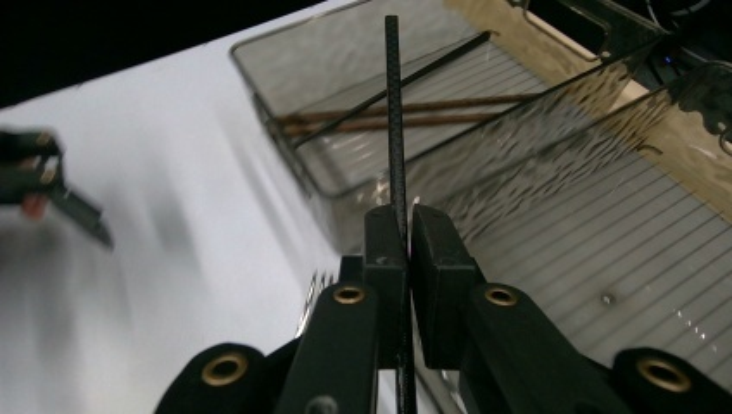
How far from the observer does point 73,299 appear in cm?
24.8

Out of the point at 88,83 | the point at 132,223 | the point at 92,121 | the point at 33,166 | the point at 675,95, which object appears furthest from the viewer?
the point at 88,83

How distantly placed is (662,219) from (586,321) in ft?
0.328

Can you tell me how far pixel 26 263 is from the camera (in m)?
0.265

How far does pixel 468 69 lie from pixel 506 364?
0.342 metres

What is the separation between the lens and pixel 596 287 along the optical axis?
0.763 ft

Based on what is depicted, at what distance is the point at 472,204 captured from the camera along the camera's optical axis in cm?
22.1

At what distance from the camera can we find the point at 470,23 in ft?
1.213

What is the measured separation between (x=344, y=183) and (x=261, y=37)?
0.400 feet

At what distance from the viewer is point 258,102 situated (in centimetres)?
24.3

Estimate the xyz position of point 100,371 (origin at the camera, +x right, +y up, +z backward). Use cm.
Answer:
(-15.8, -9.8, -22.2)

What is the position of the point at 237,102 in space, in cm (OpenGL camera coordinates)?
(-11.8, 9.6, -34.5)

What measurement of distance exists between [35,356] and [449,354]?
275 mm

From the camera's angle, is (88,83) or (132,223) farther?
(88,83)

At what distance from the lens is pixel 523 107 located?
0.218 m

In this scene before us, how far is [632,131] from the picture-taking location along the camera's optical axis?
0.844 feet

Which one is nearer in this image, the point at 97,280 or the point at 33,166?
the point at 33,166
